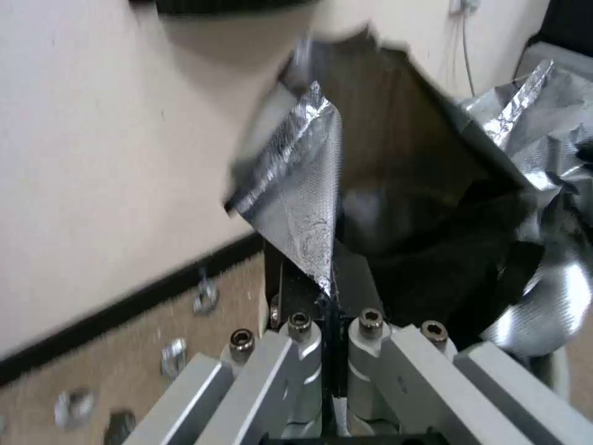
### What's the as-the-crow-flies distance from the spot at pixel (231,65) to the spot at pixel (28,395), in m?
0.588m

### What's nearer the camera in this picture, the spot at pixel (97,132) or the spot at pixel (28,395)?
The spot at pixel (97,132)

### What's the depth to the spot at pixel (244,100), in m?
0.508m

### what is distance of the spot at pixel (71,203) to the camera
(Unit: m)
0.462m

